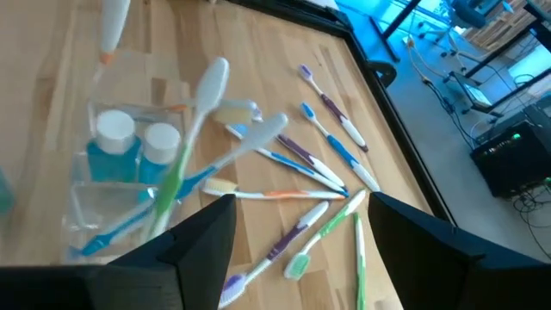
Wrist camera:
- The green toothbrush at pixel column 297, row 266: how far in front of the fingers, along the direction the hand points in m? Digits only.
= 0.127
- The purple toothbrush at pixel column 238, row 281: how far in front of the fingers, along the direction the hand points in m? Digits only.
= 0.098
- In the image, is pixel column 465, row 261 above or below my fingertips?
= below
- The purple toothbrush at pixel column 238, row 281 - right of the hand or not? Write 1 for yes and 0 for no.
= 0
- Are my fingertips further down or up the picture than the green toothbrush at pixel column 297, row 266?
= up
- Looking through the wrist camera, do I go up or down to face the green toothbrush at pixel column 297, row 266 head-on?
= down
